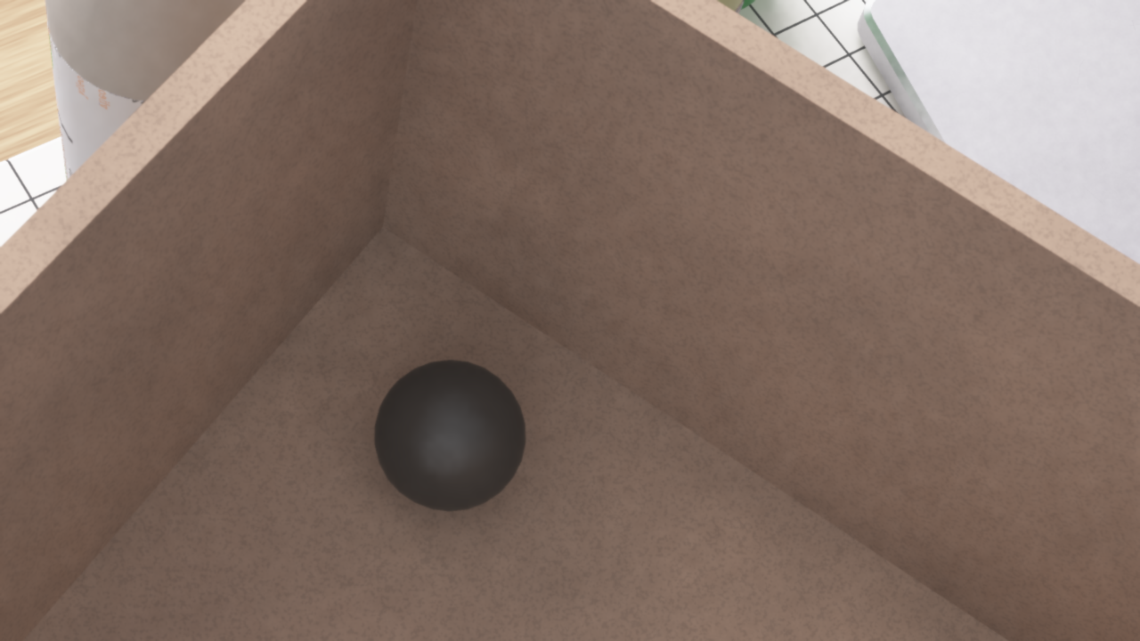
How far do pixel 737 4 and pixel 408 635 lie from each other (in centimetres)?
20.4

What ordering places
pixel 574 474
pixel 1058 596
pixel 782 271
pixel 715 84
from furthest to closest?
pixel 574 474, pixel 1058 596, pixel 782 271, pixel 715 84

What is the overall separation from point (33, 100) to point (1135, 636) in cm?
113.7

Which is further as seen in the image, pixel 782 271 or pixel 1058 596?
pixel 1058 596

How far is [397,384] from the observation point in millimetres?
550

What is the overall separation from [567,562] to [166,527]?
11.4 cm

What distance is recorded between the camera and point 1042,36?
0.677m

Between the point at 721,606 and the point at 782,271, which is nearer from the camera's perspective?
the point at 782,271

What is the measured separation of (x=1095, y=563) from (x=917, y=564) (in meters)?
0.066

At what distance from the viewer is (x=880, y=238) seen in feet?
1.548

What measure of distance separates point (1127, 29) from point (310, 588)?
1.139 ft

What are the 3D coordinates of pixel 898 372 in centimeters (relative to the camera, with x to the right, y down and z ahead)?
(8.5, 1.3, 50.9)

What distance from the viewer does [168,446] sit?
545 mm

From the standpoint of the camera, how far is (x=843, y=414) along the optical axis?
1.765 ft

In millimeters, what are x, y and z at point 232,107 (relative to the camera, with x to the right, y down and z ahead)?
(-75, -48, 438)

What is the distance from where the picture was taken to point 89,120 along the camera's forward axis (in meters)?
0.529

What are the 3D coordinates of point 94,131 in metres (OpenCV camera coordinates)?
(-0.129, -0.051, 0.532)

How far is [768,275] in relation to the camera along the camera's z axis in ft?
1.673

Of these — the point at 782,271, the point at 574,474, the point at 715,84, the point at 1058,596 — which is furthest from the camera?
the point at 574,474

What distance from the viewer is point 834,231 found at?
0.480m

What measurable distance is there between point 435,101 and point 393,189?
5.5 cm

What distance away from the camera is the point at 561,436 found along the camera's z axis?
0.585 m
